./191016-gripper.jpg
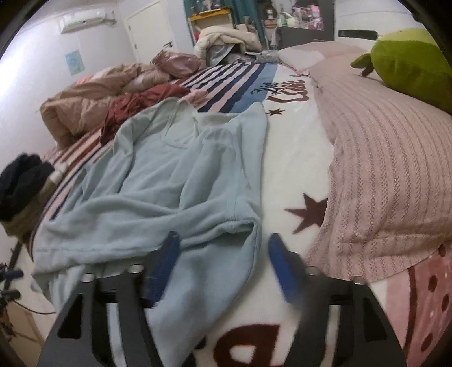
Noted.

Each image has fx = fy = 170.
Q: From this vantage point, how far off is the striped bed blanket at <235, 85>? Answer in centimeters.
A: 52.5 centimetres
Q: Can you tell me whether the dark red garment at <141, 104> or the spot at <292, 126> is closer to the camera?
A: The spot at <292, 126>
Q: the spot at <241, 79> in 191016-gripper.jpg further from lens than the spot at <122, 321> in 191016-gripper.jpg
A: Yes
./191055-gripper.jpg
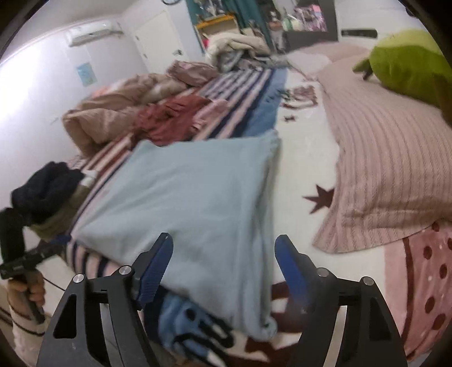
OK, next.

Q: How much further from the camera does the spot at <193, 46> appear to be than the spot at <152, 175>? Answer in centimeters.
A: 192.8 centimetres
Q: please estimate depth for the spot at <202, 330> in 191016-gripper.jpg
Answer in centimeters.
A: 9.8 centimetres
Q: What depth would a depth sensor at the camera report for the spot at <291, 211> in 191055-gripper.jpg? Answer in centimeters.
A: 19.4 centimetres
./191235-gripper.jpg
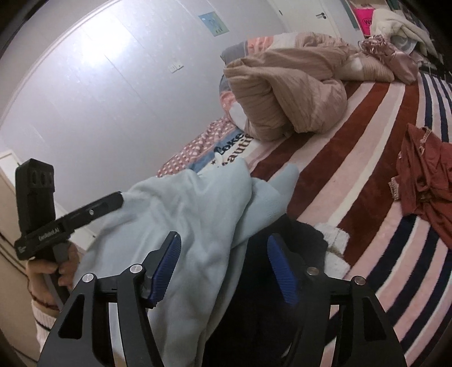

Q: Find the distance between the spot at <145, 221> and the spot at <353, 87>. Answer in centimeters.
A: 85.8 centimetres
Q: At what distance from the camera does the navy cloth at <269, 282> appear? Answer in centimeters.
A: 15.7 centimetres
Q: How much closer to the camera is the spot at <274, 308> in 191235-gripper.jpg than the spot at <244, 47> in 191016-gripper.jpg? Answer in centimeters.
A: 114.1 centimetres
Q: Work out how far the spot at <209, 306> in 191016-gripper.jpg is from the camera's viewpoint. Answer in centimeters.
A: 11.0 centimetres
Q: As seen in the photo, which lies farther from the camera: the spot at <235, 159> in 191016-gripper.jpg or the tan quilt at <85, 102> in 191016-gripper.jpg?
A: The tan quilt at <85, 102> in 191016-gripper.jpg
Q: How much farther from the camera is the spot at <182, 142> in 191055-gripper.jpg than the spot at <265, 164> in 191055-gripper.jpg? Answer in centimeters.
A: 13.3 centimetres
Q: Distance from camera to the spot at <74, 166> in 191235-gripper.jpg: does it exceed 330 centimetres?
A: No
